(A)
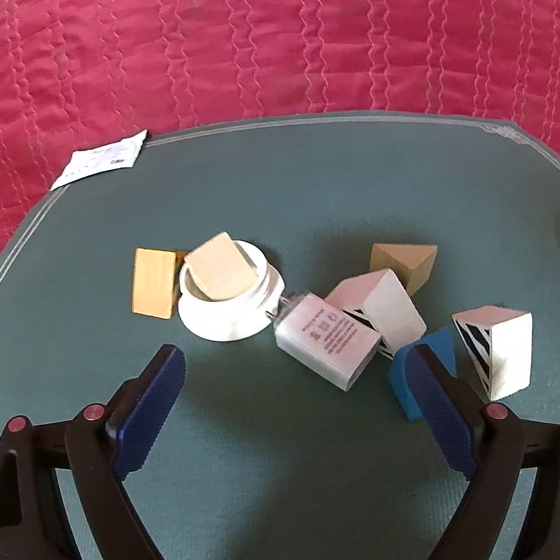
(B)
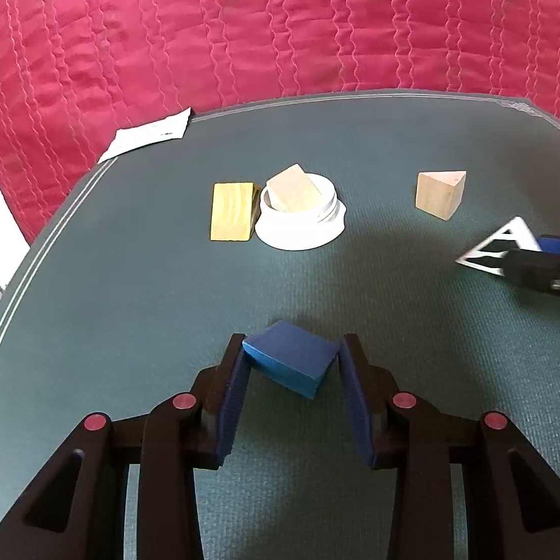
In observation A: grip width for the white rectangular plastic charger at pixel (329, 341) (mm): 32
